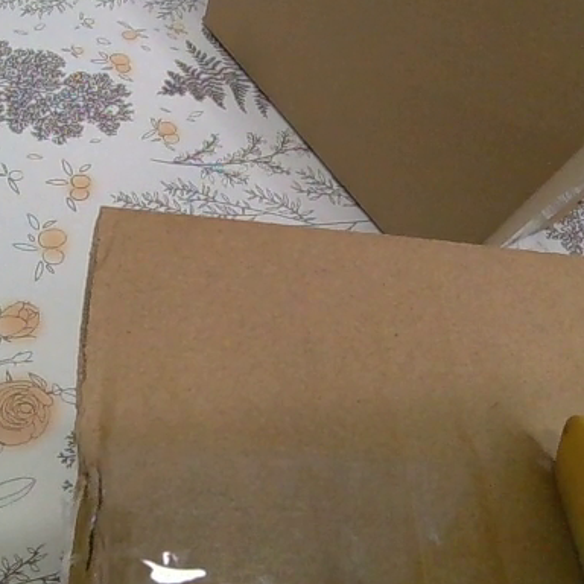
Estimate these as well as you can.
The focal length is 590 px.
**Move the jaws to point at the box at pixel <475, 40>: how far each way?
[A] left by 9.1 centimeters, then up by 4.1 centimeters [B] left by 9.1 centimeters, then down by 4.1 centimeters [C] right by 9.1 centimeters, then up by 4.1 centimeters [D] right by 9.1 centimeters, then down by 4.1 centimeters**
C

**How far is it, along the gripper's heading, from the fingertips to the box at pixel <475, 40>?
[A] 31.1 centimeters [B] 17.5 centimeters [C] 9.9 centimeters [D] 55.2 centimeters**
B

